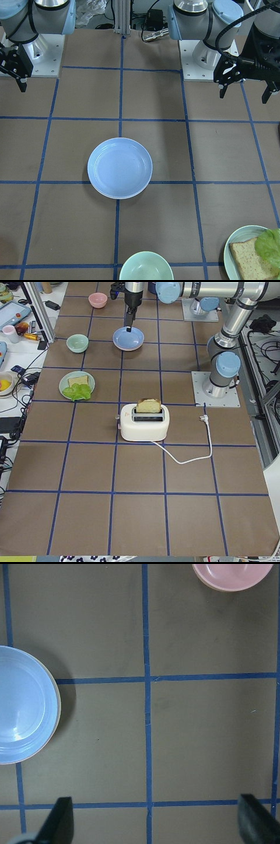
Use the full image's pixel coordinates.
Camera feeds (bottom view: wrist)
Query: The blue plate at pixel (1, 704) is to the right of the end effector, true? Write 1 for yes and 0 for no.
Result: 0
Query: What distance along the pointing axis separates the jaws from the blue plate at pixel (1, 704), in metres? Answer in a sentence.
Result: Along the tool axis, the blue plate at pixel (1, 704) sits beyond the tool tip by 0.340 m.
